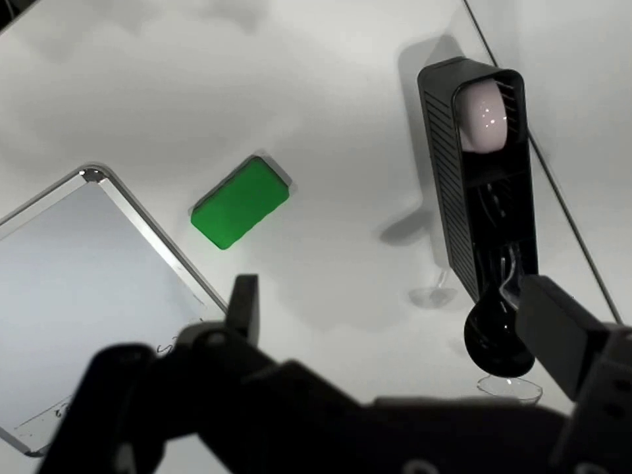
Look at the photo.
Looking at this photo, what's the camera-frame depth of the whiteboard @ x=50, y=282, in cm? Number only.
54.8
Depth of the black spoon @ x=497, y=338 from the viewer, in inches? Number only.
16.3
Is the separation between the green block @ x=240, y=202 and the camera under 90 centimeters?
yes
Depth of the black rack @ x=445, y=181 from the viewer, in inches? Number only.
20.0
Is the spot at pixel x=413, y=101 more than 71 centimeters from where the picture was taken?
no
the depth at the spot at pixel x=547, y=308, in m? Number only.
0.144
